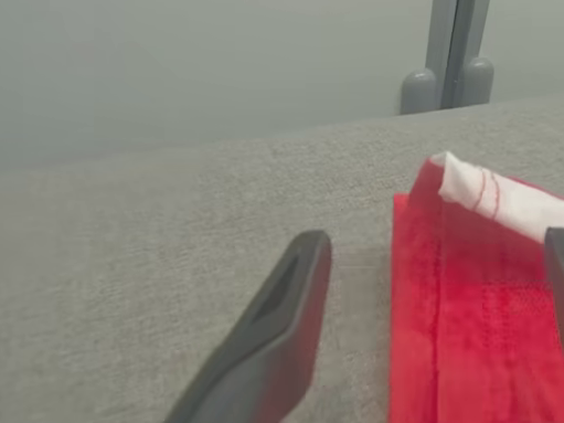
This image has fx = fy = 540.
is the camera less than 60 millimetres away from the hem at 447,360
no

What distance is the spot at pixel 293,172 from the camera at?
230 millimetres

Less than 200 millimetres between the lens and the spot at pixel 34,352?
yes

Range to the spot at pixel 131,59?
480 millimetres

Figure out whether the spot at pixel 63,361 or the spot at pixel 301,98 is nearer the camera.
the spot at pixel 63,361

